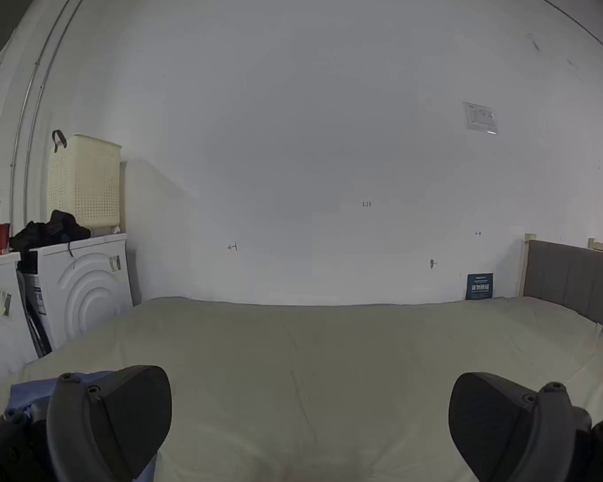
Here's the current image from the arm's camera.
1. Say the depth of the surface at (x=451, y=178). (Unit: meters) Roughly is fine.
1.08
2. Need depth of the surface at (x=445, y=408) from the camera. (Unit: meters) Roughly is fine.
0.39
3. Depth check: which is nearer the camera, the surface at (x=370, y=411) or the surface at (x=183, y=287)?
surface at (x=370, y=411)
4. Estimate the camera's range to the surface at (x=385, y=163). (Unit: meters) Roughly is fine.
1.11
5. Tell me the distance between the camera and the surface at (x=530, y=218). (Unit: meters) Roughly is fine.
1.04
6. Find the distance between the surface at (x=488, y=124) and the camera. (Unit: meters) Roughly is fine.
1.03
